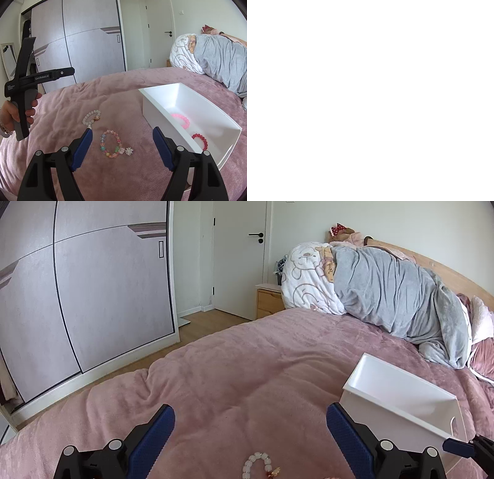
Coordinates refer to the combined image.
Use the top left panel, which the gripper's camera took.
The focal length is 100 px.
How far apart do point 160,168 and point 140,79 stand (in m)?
0.452

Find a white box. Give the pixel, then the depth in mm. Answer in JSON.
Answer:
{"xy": [157, 114], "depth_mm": 226}

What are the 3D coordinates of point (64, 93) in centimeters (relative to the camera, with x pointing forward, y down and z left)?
(47.4, -4.0, 32.2)

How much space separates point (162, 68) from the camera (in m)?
0.671

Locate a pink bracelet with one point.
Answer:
[182,119]

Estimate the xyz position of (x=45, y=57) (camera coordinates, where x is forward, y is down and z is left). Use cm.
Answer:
(114.3, -72.1, 130.0)

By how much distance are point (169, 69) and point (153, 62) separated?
1.885m

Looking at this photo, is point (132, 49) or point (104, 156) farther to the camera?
point (132, 49)

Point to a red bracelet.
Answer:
[201, 140]

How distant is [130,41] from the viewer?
2027 mm

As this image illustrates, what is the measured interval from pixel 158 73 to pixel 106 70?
1.216 metres

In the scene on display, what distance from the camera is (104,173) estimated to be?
17.6cm

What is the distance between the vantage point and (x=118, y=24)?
1.305 m

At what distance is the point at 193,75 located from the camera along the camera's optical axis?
612 millimetres

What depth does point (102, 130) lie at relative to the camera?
285 mm

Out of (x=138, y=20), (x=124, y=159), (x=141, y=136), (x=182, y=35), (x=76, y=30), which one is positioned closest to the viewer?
(x=124, y=159)

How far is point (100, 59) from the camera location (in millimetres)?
1511

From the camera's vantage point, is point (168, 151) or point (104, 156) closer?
point (168, 151)

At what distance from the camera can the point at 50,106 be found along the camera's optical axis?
1.321 feet

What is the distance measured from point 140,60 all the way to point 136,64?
5.24 inches
